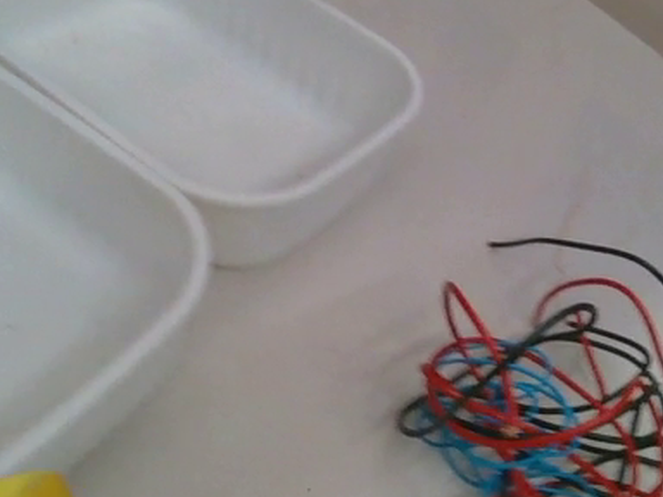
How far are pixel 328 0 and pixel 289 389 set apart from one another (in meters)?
0.33

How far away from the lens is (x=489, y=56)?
0.51 metres

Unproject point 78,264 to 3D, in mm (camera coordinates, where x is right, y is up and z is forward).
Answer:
(-117, -8, 329)

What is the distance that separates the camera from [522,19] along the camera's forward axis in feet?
1.82

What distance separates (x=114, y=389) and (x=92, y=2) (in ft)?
0.99

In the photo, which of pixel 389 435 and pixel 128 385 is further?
pixel 389 435

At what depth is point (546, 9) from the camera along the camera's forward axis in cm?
57.6

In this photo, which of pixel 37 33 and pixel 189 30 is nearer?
pixel 37 33

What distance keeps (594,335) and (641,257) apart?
3.03 inches

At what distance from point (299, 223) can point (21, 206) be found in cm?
13.6

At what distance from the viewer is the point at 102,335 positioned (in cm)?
30.8

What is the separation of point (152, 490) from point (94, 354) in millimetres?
66

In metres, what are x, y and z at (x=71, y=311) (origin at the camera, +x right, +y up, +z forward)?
(-0.114, -0.028, 0.314)

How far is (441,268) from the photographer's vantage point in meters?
0.37

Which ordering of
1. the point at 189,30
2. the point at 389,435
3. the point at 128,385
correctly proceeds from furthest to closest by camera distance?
the point at 189,30 > the point at 389,435 > the point at 128,385

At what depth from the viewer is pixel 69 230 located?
336mm

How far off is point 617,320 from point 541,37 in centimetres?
28.0

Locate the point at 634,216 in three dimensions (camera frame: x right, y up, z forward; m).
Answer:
(0.196, 0.021, 0.421)

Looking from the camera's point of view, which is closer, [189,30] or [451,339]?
[451,339]

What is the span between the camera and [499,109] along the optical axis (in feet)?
1.54

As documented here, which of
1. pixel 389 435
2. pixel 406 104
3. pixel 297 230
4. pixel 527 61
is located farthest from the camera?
pixel 527 61

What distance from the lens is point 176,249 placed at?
288mm

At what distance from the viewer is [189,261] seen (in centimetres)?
27.4
